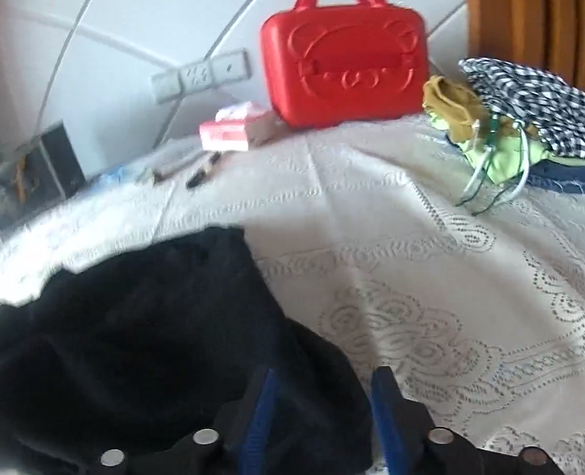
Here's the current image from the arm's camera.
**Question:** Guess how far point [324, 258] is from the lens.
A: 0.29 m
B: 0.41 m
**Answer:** A

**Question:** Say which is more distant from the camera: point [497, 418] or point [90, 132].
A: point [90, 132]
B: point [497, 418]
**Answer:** A

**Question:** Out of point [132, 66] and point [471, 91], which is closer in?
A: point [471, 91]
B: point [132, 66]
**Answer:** A

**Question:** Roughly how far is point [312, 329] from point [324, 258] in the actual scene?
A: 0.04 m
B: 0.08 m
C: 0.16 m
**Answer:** B

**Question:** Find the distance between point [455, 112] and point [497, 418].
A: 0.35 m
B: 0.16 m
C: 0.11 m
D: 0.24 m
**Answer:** A

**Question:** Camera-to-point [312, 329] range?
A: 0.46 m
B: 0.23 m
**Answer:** B

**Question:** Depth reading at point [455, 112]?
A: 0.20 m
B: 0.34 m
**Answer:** B

